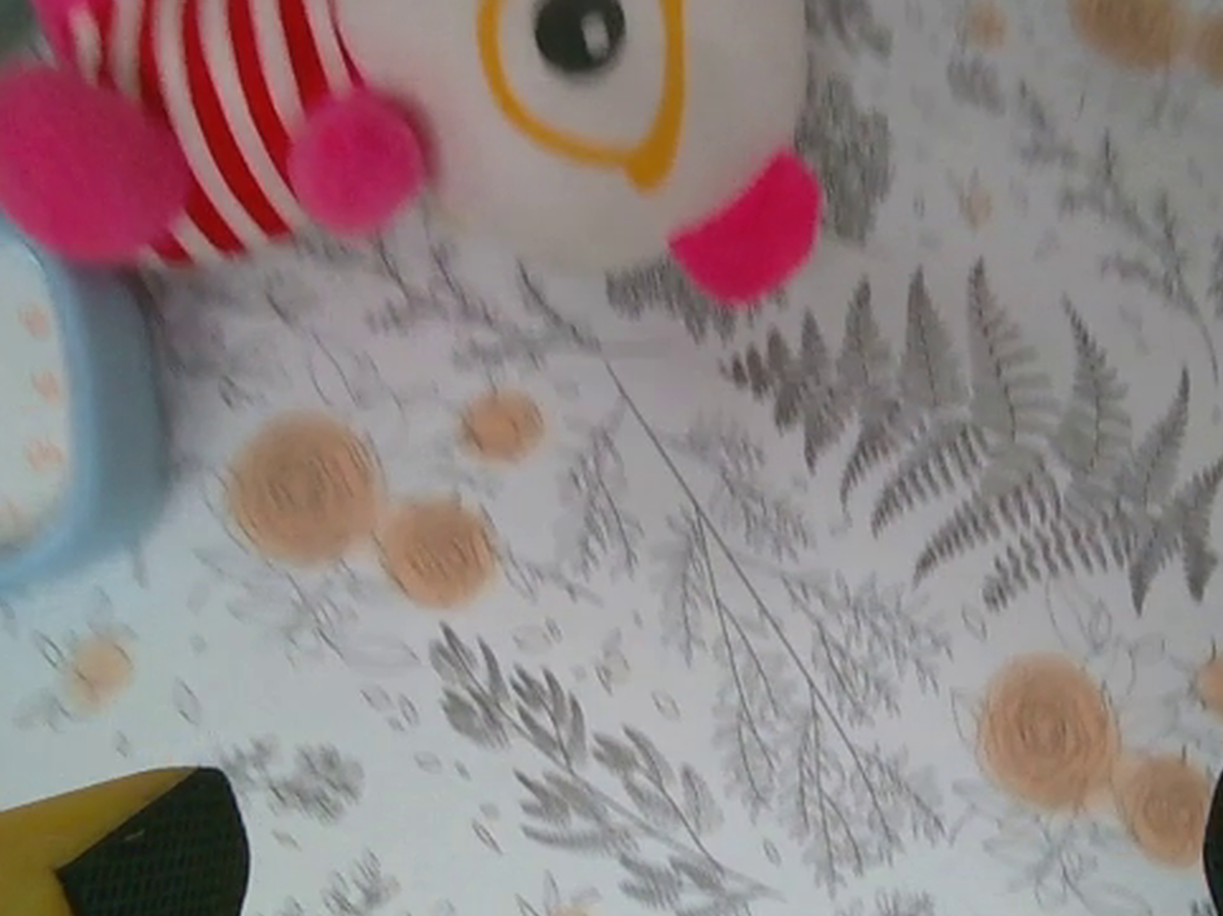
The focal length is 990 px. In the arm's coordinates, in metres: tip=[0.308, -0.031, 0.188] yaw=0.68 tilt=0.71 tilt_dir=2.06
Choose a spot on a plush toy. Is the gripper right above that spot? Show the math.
Plush toy: pixel (531, 41)
Spot straight below the gripper: (617, 739)
Gap right in the image ≈ -0.024 m
Gap up in the image ≈ 0.148 m
Image right, in the arm's axes = (cos(yaw), sin(yaw)) = (cos(0.68), sin(0.68)) = (0.778, 0.629)
Image up, in the arm's axes = (-sin(yaw), cos(yaw)) = (-0.629, 0.778)
Move = gap right × image right + gap up × image up = -0.024 × (0.778, 0.629) + 0.148 × (-0.629, 0.778) = (-0.112, 0.100) m
New position = tip + move = (0.308, -0.031) + (-0.112, 0.100) = (0.196, 0.069) m
Distance to move = √((-0.112)² + 0.100²) = 0.150 m
Lined up (within 0.02 m)? 0.150 ≥ 0.02, so no
